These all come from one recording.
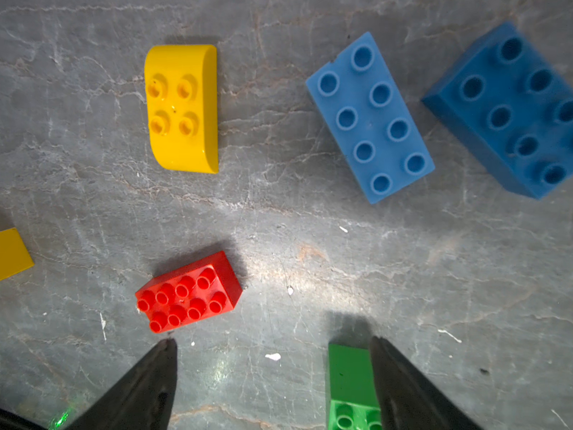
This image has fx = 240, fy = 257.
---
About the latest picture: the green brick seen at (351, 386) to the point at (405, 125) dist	133 millimetres
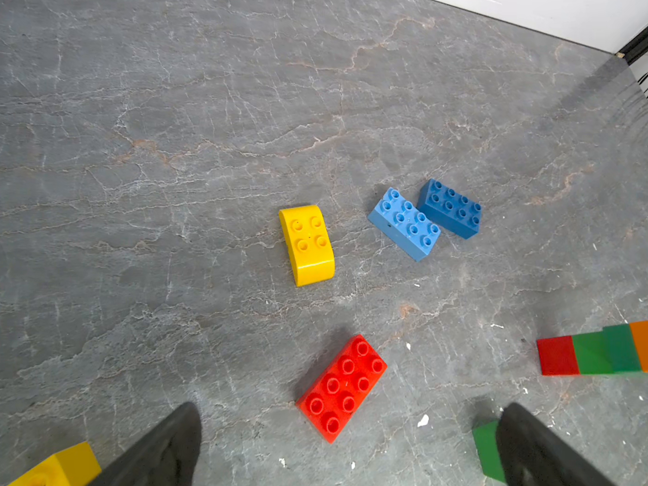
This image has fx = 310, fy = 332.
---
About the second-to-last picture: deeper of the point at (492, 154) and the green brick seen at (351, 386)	The green brick seen at (351, 386)
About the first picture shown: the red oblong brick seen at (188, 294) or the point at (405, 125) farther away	The red oblong brick seen at (188, 294)
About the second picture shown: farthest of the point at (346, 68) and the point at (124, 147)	The point at (346, 68)
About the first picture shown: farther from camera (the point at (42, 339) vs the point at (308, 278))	The point at (42, 339)
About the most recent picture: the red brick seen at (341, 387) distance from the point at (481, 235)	217 millimetres
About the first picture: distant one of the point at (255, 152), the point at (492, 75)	The point at (255, 152)
